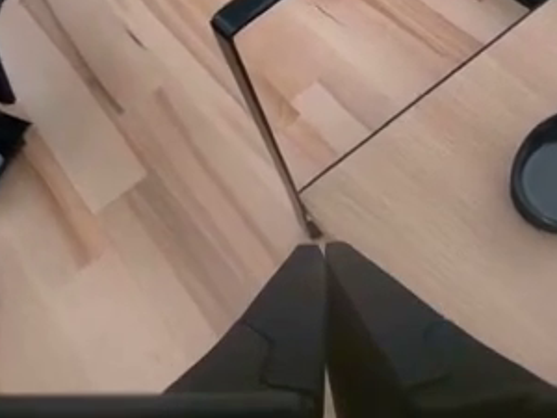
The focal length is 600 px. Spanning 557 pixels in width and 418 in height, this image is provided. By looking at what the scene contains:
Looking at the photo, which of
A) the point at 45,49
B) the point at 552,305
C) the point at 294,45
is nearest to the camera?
the point at 552,305

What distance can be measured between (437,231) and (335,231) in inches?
1.86

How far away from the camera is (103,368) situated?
0.328 meters

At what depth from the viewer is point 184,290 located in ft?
1.111

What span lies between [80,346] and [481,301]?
212 mm

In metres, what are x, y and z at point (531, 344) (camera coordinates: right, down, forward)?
(0.105, 0.056, 0.256)

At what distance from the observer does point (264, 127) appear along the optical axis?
222mm

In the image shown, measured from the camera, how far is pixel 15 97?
41.5 centimetres

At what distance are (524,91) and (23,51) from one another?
341 mm

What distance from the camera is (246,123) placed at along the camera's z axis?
1.235 feet

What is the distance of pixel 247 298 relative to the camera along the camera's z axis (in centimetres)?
33.1

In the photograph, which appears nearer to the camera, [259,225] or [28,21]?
[259,225]

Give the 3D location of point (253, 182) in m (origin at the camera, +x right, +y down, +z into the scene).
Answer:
(-0.015, -0.016, 0.358)

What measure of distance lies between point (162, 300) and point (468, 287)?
0.539 ft

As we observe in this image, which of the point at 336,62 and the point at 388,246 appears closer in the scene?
the point at 388,246

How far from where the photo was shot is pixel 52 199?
14.81 inches

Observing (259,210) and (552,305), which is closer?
(552,305)

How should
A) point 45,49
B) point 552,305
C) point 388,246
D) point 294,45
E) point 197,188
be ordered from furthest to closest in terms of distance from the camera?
1. point 45,49
2. point 294,45
3. point 197,188
4. point 388,246
5. point 552,305

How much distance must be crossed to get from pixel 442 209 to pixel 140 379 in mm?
179

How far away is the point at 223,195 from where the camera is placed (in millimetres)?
358

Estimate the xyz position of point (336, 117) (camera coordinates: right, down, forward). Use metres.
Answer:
(0.036, -0.056, 0.367)

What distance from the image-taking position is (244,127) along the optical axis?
376 mm

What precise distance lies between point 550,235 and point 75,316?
9.89 inches
